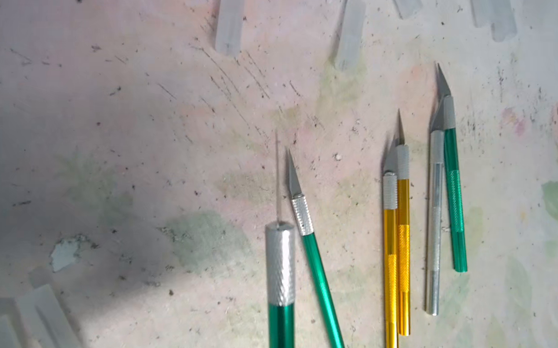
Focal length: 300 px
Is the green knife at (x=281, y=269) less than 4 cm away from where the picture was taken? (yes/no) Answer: No.
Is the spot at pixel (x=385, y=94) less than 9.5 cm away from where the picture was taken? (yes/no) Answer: No.
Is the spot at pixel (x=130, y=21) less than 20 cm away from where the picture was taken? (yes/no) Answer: Yes.
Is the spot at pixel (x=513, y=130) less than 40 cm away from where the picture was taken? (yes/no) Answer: Yes.
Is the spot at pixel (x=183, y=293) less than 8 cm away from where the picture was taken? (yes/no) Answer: No.
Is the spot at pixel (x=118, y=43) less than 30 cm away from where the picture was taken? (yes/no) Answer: Yes.
